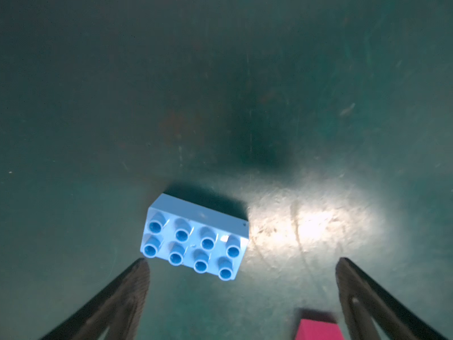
Query: Need depth of the blue brick at (x=193, y=236) from the camera. [millimetres]
Result: 113 mm
Query: I need the length of the blue brick at (x=193, y=236). [millimetres]
Result: 59 mm
